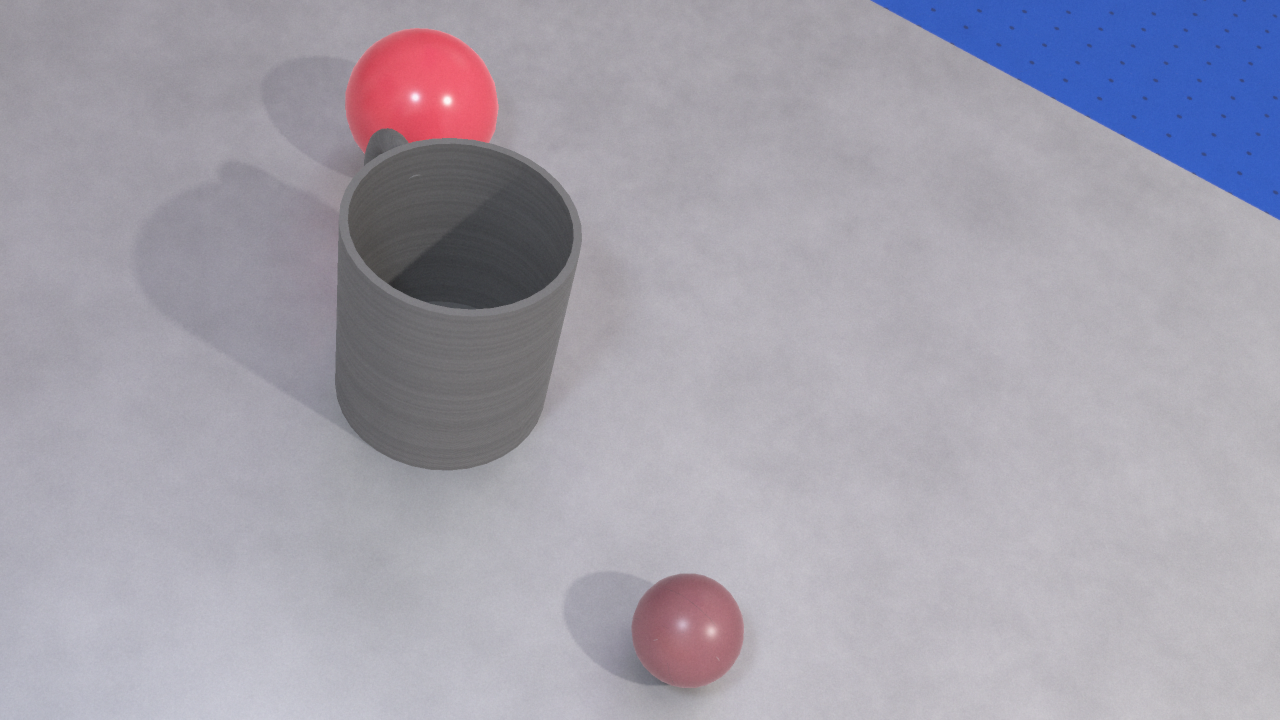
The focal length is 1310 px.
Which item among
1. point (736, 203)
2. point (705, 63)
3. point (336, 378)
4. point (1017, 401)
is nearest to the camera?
point (336, 378)

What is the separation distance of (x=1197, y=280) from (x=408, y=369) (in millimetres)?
417

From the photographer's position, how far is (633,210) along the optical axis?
0.614m

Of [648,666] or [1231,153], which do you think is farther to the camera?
[1231,153]

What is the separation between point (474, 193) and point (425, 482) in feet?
0.369

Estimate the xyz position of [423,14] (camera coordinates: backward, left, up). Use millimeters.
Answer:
(-670, 111, 176)

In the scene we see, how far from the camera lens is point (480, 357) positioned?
45.4 cm

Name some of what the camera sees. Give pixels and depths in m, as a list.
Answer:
- mug [450,256]: 0.531 m

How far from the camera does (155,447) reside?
1.605ft

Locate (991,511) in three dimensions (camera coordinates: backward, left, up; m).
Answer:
(-0.547, -0.147, -0.063)

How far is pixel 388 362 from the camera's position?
0.462 meters

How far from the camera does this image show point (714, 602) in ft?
1.478

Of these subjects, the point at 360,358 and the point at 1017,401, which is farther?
the point at 1017,401

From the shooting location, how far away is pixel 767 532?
1.703ft

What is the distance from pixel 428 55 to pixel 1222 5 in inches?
80.27

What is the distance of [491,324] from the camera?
441 mm

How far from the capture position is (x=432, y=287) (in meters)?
0.545

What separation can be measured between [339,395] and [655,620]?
15.7cm
